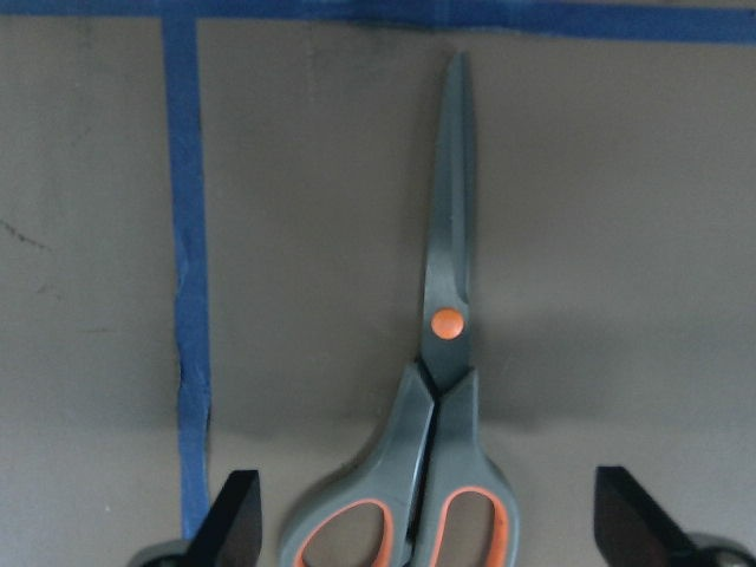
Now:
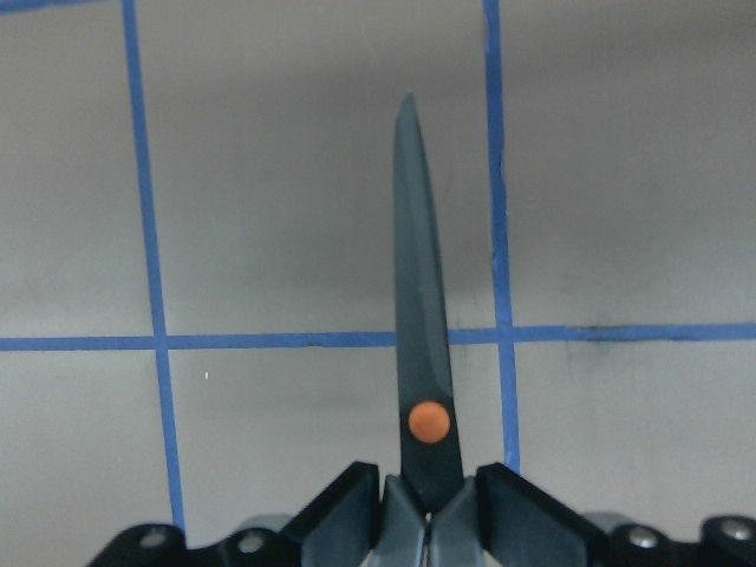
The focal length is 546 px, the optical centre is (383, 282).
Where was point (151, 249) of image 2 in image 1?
out of view
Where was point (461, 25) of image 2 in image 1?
out of view
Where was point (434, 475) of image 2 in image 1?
moved
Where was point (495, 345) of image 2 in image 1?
[156, 26]
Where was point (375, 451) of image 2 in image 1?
out of view
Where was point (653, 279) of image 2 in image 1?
out of view
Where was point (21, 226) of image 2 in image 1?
out of view
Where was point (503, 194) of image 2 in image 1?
out of view
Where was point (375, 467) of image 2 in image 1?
on the gripper
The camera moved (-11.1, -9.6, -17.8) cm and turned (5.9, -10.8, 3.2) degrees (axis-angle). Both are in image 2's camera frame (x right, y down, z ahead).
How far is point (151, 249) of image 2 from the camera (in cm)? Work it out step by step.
Match in image 1: out of view, so can't triangulate
Depth by eye ≈ 38.6 cm
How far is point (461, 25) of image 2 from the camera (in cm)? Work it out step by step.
Match in image 1: out of view, so can't triangulate
Depth by eye ≈ 33.8 cm
